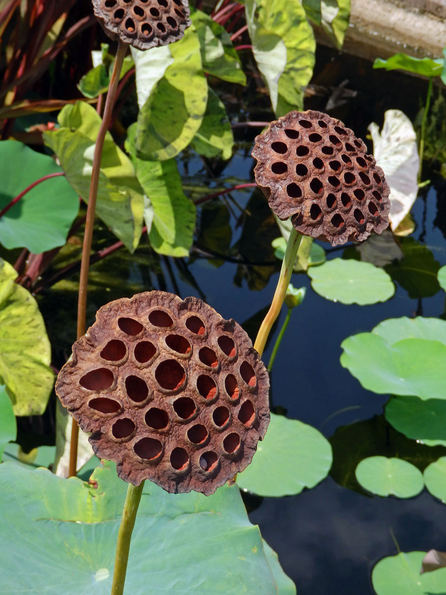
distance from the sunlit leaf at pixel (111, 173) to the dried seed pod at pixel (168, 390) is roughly 41.5 cm
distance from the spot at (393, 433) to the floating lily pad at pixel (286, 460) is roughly 14.0 cm
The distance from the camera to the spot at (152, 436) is 37.5 cm.
